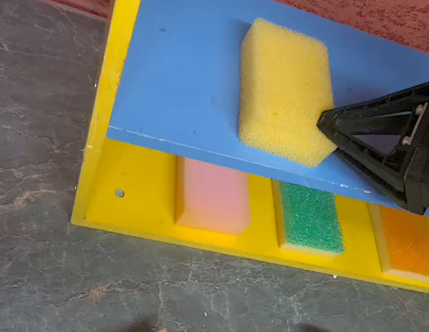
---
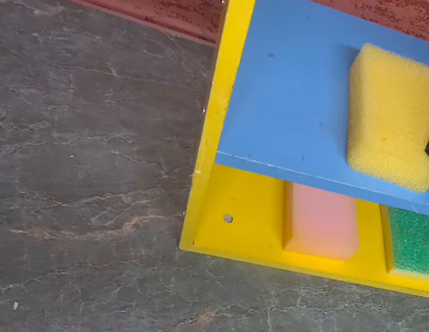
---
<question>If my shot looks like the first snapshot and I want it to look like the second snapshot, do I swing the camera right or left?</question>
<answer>Left</answer>
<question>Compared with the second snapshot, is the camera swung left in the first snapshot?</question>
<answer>No</answer>
